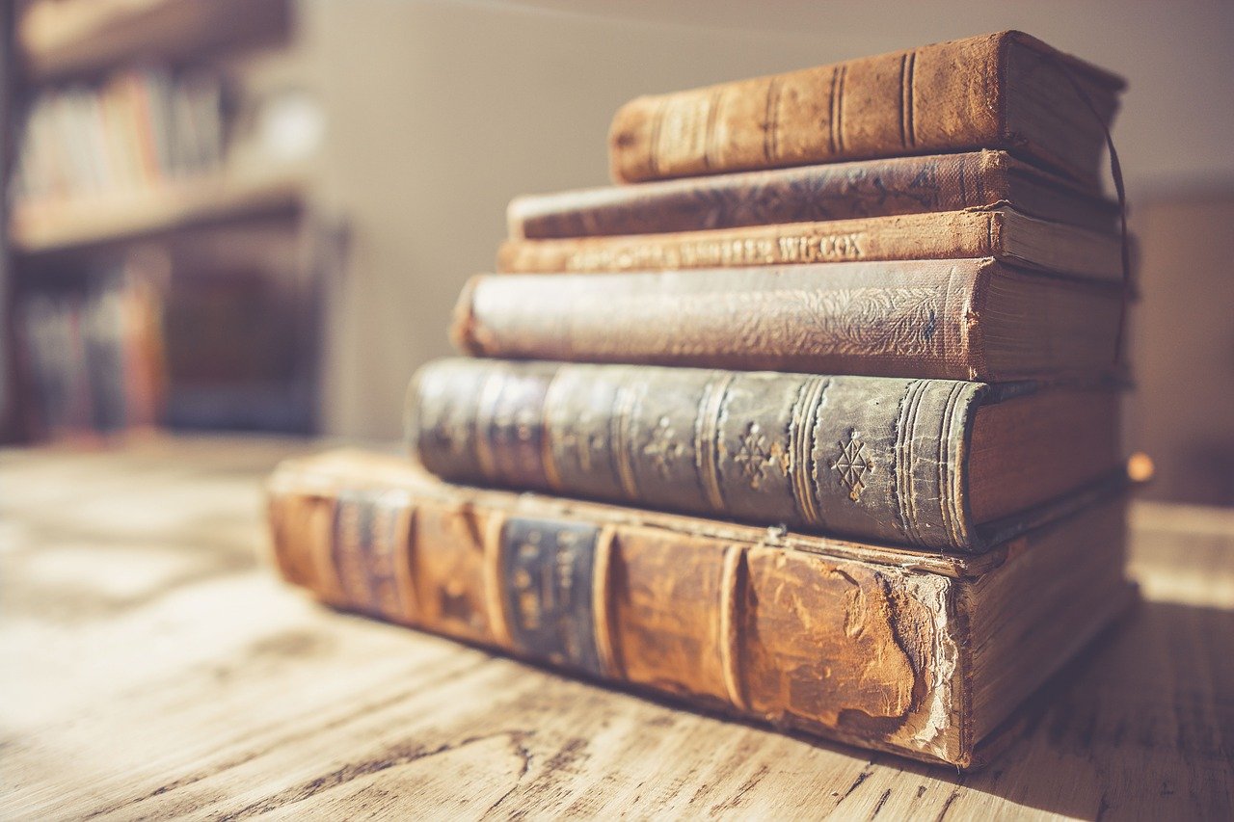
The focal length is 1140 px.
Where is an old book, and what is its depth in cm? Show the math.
Position in the image: (713, 600)
Edges: (276, 539), (1078, 649)
Span in the image = √((1078 − 276)² + (649 − 539)²) = 810 px
Actual span ≈ 25.5 cm
Distance = focal length × actual span ÷ span in the image = 1140 × 25.5 ÷ 810 = 35.9 cm
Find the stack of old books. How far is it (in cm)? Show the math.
Position in the image: (783, 409)
Edges: (326, 600), (1122, 249)
Span in the image = √((1122 − 326)² + (600 − 249)²) = 870 px
Actual span ≈ 26.9 cm
Distance = focal length × actual span ÷ span in the image = 1140 × 26.9 ÷ 870 = 35.2 cm
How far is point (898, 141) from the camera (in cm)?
33.4
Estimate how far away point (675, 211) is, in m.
0.379
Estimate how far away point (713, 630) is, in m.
0.348
